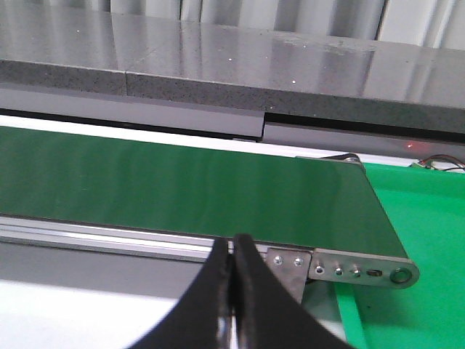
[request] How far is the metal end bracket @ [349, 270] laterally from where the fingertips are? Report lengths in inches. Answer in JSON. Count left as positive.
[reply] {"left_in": -3.4}
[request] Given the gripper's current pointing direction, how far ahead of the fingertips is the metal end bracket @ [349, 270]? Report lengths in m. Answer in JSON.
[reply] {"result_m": 0.131}
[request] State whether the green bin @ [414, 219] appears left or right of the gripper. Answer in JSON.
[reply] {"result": "right"}
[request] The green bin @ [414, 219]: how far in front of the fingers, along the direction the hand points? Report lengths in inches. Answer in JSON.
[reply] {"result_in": 11.6}
